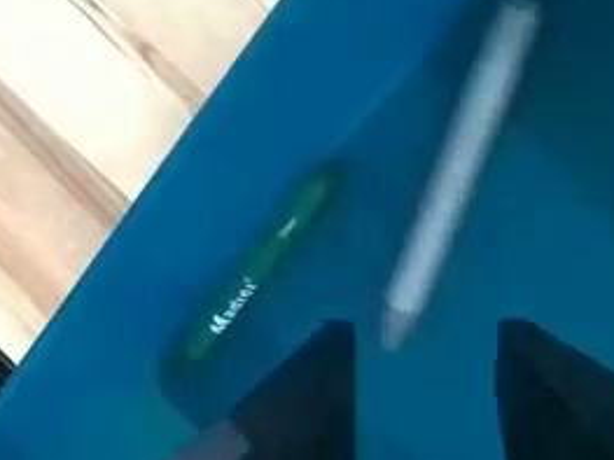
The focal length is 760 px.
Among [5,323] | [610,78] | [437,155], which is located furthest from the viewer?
[5,323]

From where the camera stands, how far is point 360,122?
0.566 feet

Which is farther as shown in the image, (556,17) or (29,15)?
(29,15)

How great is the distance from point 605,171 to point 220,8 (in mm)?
96

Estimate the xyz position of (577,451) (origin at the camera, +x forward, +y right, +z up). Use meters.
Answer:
(0.075, 0.027, -0.022)

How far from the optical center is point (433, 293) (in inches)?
7.18

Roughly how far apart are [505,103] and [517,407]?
0.263 ft

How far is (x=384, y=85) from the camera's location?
0.537 feet

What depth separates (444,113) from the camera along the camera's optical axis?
16.3 centimetres

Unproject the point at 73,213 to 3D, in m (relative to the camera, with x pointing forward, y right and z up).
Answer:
(0.231, -0.069, 0.005)

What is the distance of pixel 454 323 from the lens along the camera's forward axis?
0.18 m

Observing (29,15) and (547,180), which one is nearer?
(547,180)

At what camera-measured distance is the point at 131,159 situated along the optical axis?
0.698ft

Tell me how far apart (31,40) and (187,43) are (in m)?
0.05

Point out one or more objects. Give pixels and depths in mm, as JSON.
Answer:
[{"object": "pale thin stick", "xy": [458, 169], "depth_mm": 163}]

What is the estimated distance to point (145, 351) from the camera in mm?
218

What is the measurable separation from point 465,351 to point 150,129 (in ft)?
0.33

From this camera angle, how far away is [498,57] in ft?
0.49
